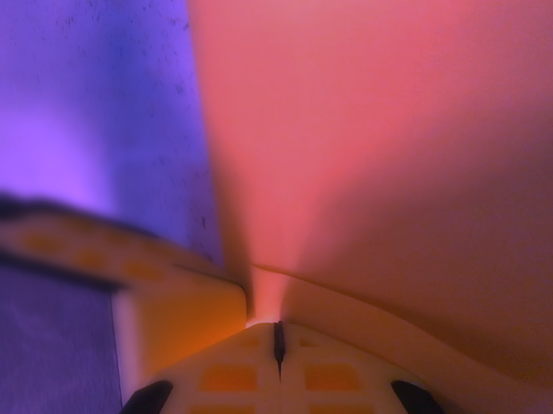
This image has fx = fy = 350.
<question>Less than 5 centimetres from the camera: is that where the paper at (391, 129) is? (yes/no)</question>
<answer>no</answer>
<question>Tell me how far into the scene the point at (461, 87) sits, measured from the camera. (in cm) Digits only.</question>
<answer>5.6</answer>
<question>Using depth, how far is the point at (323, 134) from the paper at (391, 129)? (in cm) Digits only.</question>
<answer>1.5</answer>
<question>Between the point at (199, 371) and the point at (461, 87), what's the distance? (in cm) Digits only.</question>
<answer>6.8</answer>
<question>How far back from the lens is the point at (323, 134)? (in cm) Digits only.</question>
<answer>7.5</answer>
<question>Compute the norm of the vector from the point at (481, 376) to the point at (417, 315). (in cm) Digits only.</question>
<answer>1.4</answer>
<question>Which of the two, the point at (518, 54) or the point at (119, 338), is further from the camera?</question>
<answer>point at (119, 338)</answer>
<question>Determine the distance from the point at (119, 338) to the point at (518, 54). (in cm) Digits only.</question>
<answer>8.6</answer>
